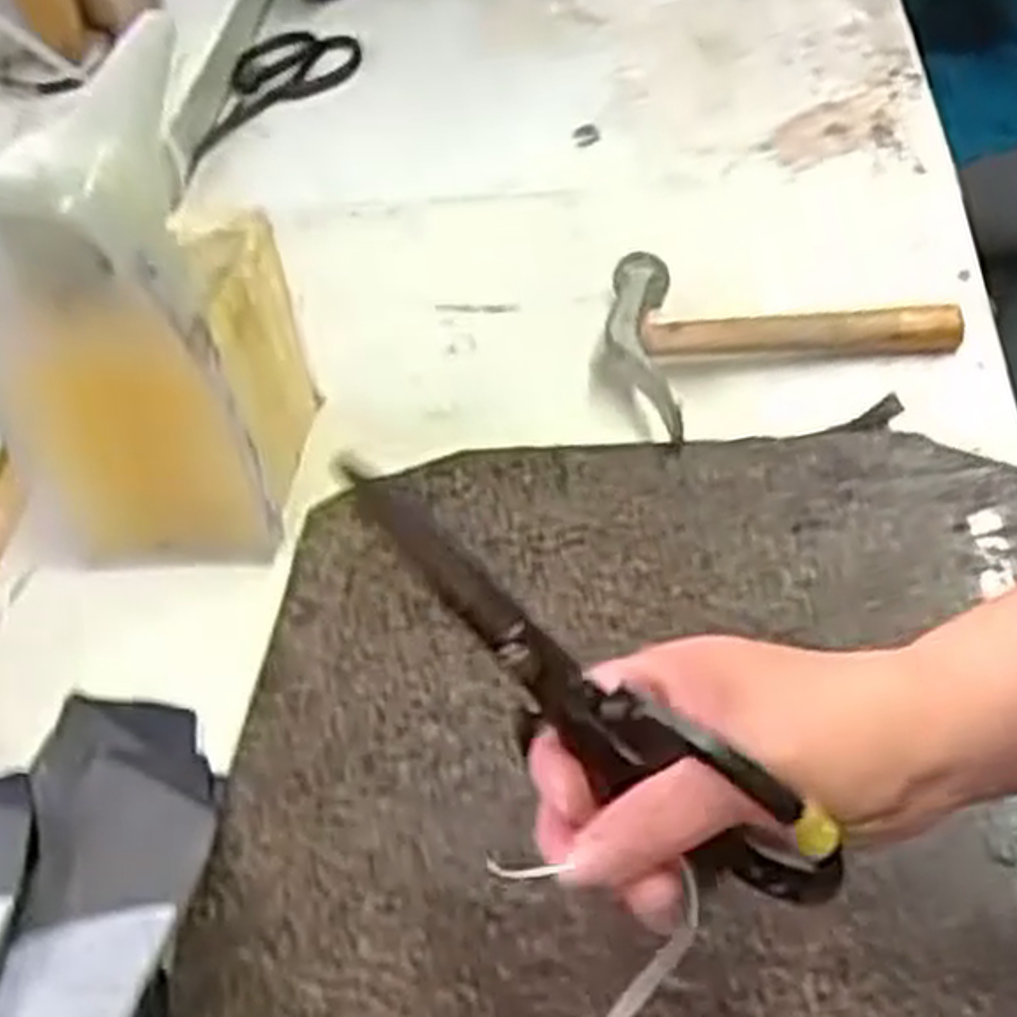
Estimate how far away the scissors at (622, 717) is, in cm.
36.9
